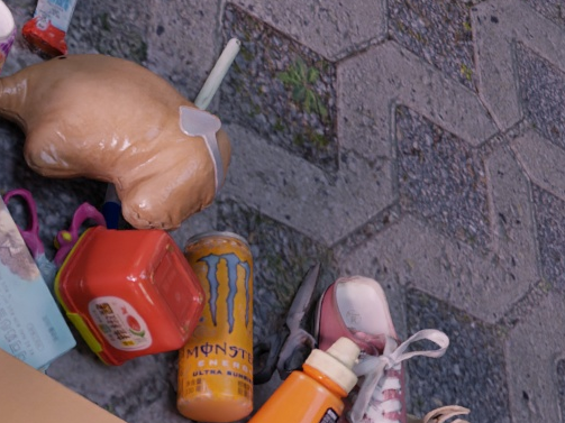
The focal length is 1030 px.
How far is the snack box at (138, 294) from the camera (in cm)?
74.7
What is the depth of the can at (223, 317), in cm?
81.2
